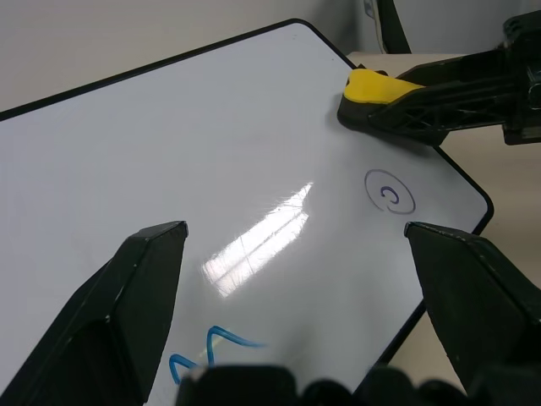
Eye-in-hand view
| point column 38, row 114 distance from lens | 16.1 centimetres |
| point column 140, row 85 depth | 18.6 centimetres |
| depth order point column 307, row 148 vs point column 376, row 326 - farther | point column 307, row 148 |
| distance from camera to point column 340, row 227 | 17.9 centimetres |
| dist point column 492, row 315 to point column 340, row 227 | 11.3 centimetres |
